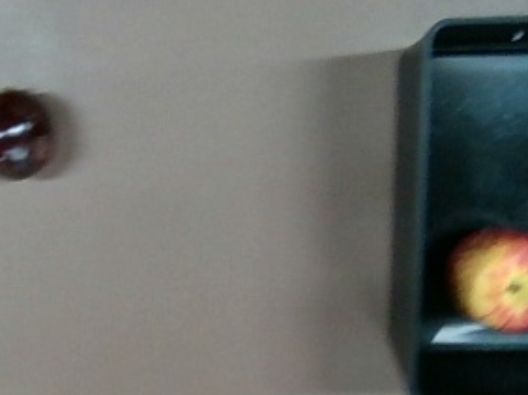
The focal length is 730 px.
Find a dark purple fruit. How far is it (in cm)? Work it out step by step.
Pixel: (10, 135)
Endpoints: (10, 90), (10, 178)
Apparent span = 178 - 90 = 88 px
True span ≈ 5.9 cm
Depth = focal length * true span / apparent span = 730 * 5.9 / 88 = 48.9 cm
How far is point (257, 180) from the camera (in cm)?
53.1
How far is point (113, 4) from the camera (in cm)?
50.6
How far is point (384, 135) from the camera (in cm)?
51.9
